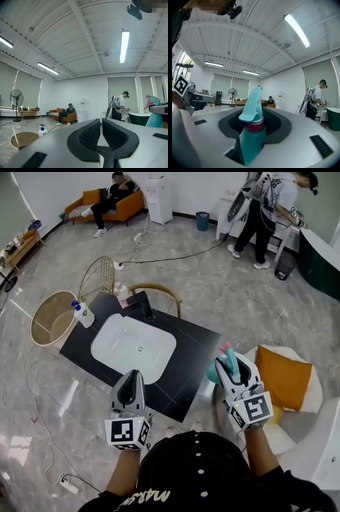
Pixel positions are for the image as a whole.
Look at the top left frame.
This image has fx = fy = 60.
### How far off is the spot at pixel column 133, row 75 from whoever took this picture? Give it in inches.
~90.2 in

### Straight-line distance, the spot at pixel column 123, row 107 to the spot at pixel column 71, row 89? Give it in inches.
~118.2 in

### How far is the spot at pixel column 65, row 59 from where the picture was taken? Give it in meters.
~2.442 m

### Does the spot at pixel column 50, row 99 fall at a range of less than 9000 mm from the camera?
yes

